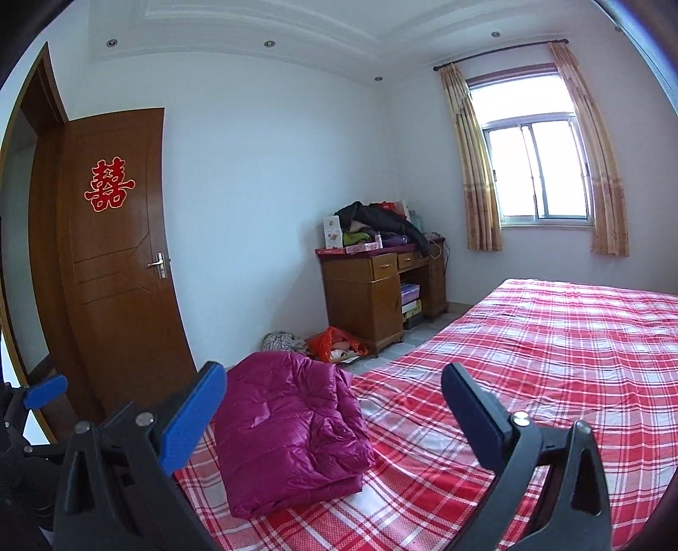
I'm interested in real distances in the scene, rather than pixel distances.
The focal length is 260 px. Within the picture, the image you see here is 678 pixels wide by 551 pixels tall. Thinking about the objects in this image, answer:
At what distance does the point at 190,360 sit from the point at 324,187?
1.775 meters

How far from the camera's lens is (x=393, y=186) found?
2664 millimetres

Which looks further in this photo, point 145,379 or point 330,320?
point 330,320

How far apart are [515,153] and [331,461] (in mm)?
2684

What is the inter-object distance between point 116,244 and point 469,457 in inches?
72.50

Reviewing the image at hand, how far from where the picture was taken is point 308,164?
2051mm

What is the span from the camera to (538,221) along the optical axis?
1.694 metres

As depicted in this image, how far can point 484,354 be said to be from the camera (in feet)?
1.817

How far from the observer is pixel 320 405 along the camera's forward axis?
0.336m

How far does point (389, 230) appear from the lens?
2.056 m

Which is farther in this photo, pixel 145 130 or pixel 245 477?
pixel 145 130

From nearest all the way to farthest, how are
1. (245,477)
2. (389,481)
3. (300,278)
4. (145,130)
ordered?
(245,477), (389,481), (145,130), (300,278)

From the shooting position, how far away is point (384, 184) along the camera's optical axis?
101.67 inches

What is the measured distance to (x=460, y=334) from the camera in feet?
2.295

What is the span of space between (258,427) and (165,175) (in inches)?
71.37

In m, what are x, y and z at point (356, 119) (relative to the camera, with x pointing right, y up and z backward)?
(0.262, 1.776, -2.306)

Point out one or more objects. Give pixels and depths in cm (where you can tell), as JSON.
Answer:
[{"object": "sheet", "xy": [530, 360], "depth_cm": 46.8}, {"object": "curtained window", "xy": [534, 170]}]

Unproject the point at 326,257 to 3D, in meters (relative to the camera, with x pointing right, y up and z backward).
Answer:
(-0.044, 0.257, -2.144)
